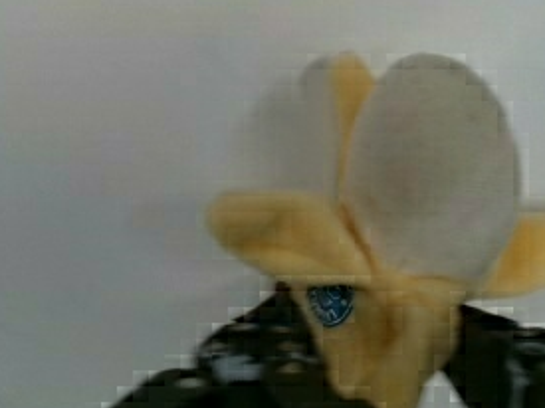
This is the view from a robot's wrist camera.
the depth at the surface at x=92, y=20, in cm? 18.4 cm
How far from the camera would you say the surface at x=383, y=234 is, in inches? 6.0 in
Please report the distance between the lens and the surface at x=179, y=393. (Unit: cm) 10.2 cm
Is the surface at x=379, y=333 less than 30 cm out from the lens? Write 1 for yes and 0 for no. 1
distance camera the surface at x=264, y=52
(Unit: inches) 7.3 in
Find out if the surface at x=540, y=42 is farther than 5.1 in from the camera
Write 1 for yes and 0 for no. 1
